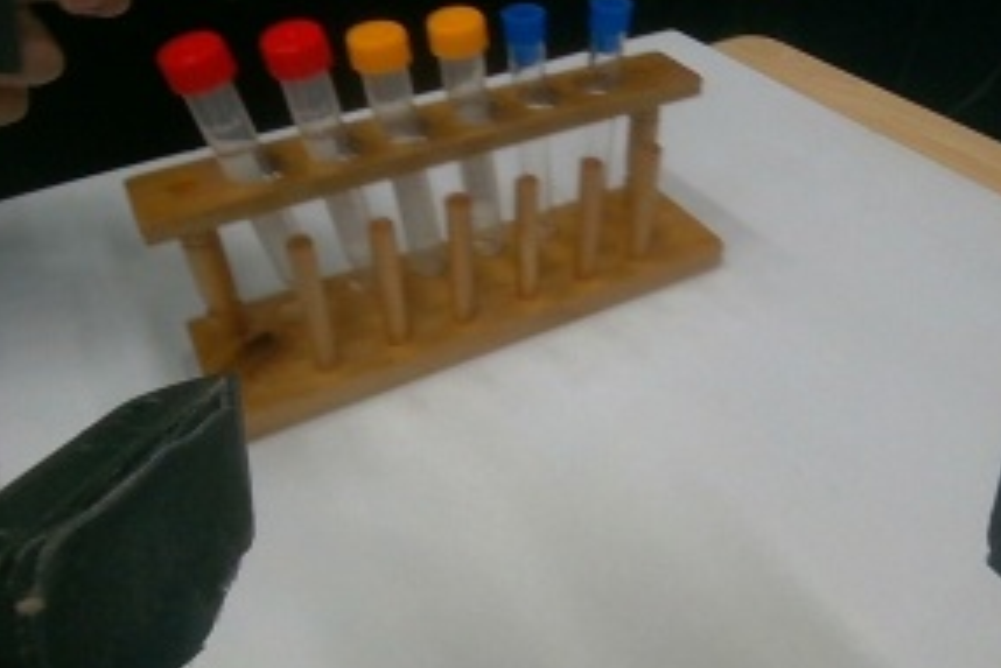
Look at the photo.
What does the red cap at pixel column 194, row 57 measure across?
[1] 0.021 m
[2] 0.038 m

1

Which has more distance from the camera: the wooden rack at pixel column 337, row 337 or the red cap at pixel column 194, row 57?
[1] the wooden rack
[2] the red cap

1

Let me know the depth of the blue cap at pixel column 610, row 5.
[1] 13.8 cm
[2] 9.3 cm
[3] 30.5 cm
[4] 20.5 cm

3

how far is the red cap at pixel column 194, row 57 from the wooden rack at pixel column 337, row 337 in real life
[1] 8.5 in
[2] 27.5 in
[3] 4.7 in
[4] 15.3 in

3

